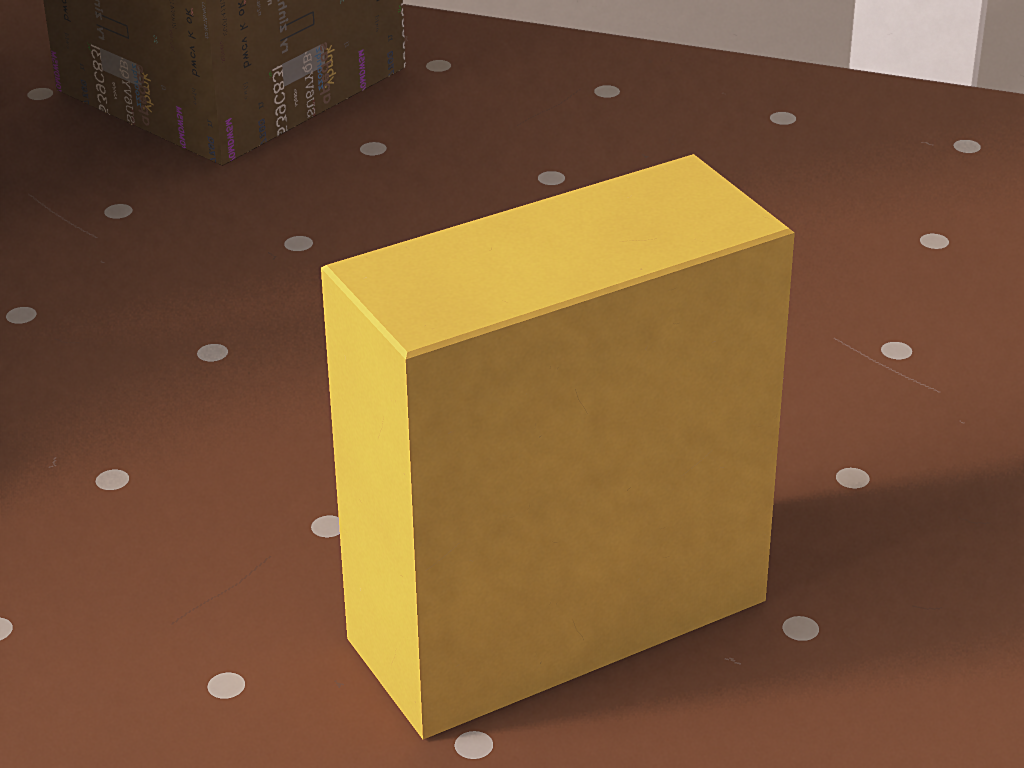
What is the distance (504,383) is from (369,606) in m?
0.07

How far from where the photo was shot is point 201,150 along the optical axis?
613 mm

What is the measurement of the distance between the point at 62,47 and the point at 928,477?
29.2 cm

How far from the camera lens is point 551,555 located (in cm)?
41.8

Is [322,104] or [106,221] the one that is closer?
[106,221]

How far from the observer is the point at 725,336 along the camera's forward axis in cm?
41.1

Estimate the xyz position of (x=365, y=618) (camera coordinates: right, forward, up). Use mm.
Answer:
(-29, 436, -47)

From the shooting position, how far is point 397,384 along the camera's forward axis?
0.38 m

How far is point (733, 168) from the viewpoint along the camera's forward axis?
1.995 ft

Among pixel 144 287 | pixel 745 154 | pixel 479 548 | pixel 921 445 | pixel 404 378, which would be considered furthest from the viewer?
pixel 745 154

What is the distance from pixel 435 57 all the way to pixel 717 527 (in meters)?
0.27

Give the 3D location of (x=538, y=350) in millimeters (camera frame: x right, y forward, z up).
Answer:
(5, 389, 6)

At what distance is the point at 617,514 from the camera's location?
422 millimetres

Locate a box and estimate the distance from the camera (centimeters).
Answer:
[556,434], 40.2 centimeters

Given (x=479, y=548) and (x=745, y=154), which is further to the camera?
(x=745, y=154)

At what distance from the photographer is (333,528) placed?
48.1cm

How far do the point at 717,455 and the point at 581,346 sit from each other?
0.05 meters

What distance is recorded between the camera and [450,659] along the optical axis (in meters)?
0.42
